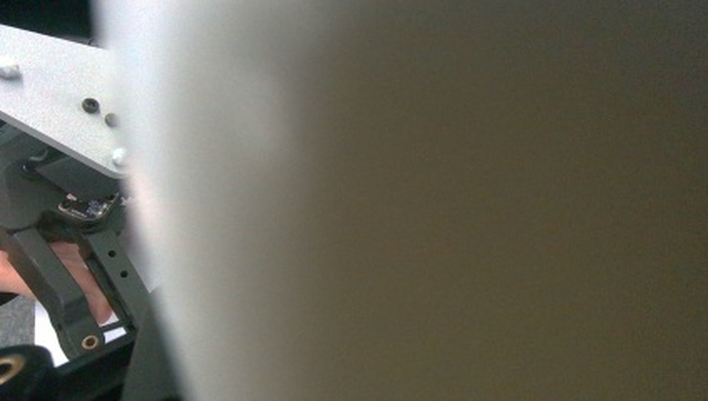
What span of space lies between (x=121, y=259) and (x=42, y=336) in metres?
0.095

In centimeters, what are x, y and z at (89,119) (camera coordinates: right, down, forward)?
(-8.9, -2.7, 12.2)

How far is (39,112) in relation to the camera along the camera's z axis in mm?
113

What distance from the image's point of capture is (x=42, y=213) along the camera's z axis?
0.461 ft

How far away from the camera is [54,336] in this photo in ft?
0.650

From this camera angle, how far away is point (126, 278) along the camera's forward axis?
0.156m

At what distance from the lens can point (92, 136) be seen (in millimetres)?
121

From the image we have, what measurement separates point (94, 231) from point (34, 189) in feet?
0.085

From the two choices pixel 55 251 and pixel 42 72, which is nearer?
pixel 42 72

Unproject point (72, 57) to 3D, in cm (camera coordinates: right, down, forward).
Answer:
(-9.9, -5.0, 12.7)

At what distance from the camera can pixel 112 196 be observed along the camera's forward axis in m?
0.161

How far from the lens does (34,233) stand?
13.8cm

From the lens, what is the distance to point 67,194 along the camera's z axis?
145 mm

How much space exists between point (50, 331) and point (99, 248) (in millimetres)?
93
